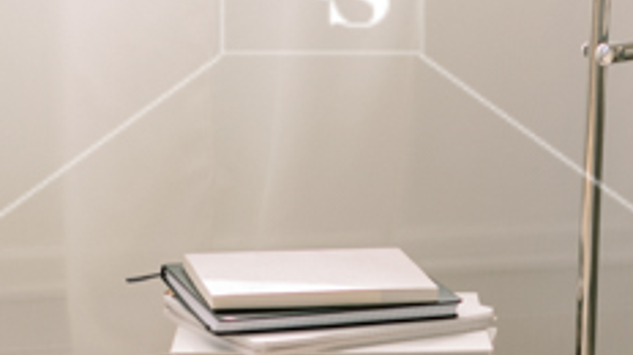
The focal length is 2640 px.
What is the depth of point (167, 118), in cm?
263.5
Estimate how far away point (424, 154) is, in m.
2.847
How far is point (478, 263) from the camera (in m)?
2.898
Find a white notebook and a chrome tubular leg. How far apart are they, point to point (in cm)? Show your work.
White notebook: at (309, 279), depth ≈ 237.6 cm
Chrome tubular leg: at (590, 236), depth ≈ 246.7 cm
Difference in the image plane ≈ 25.7 cm
Depth difference = 246.7 − 237.6 = 9.1 cm
Total distance = √(difference in the image plane² + depth difference²) = √(25.7² + 9.1²) = 27.3 cm
